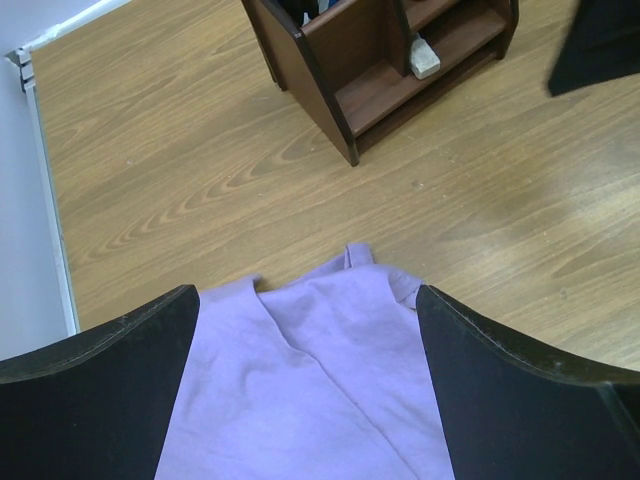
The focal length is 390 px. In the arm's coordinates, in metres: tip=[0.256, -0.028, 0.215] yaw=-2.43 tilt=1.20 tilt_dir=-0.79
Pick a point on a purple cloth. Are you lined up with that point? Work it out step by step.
Purple cloth: at (300, 390)
Spot straight below the gripper: (358, 336)
Gap right in the picture ≈ -0.049 m
Gap up in the picture ≈ -0.041 m
Picture right, in the arm's axes = (cos(yaw), sin(yaw)) = (cos(-2.43), sin(-2.43)) = (-0.757, -0.653)
Picture up, in the arm's axes = (-sin(yaw), cos(yaw)) = (0.653, -0.757)
Move = gap right × picture right + gap up × picture up = -0.049 × (-0.757, -0.653) + (-0.041) × (0.653, -0.757) = (0.010, 0.063) m
Target = tip + move = (0.256, -0.028) + (0.010, 0.063) = (0.266, 0.035) m
Distance to move = √(0.010² + 0.063²) = 0.064 m
Lined up (within 0.02 m)? 0.064 ≥ 0.02, so no
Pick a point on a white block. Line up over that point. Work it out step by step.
White block: at (424, 58)
Spot straight below the gripper: (358, 336)
Gap right in the picture ≈ 0.070 m
Gap up in the picture ≈ 0.225 m
Picture right, in the arm's axes = (cos(yaw), sin(yaw)) = (cos(-2.43), sin(-2.43)) = (-0.757, -0.653)
Picture up, in the arm's axes = (-sin(yaw), cos(yaw)) = (0.653, -0.757)
Move = gap right × picture right + gap up × picture up = 0.070 × (-0.757, -0.653) + 0.225 × (0.653, -0.757) = (0.094, -0.216) m
Target = tip + move = (0.256, -0.028) + (0.094, -0.216) = (0.350, -0.244) m
Distance to move = √(0.094² + (-0.216)²) = 0.236 m
Lined up before the move (within 0.02 m)? 0.236 ≥ 0.02, so no
